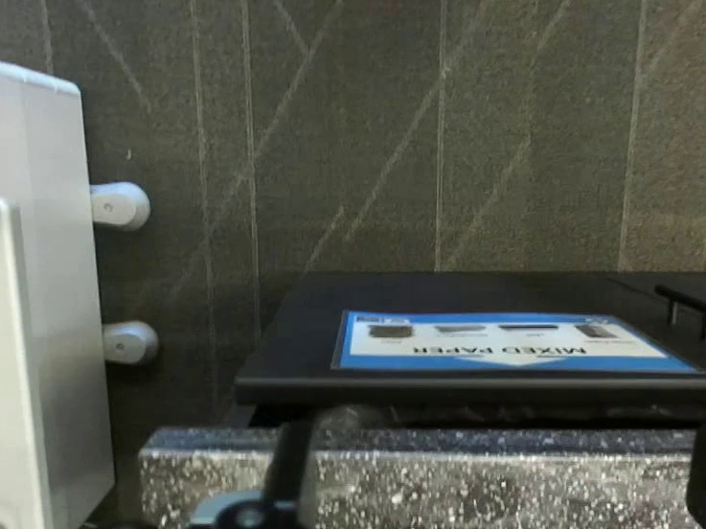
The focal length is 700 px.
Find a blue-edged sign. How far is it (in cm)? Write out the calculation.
Position in the image: (392, 341)
Endpoints: (341, 340), (654, 344)
Apparent size = sqrt((654 - 341)**2 + (344 - 340)**2) = 313 px
Actual size ~ 28.2 cm
Depth = focal length * actual size / apparent size = 700 * 28.2 / 313 = 63.1 cm
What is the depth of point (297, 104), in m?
1.128
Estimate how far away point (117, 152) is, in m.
1.144
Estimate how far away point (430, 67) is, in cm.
111.5
